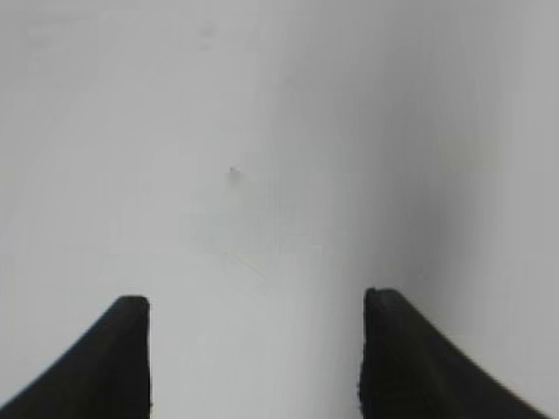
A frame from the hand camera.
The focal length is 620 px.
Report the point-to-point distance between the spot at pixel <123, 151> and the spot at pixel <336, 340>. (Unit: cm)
About 17.1 cm
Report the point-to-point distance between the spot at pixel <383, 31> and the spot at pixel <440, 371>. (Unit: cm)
About 31.6 cm
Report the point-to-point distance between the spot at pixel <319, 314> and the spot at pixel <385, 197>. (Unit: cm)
About 8.0 cm
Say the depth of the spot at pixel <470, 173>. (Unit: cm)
About 37.3 cm
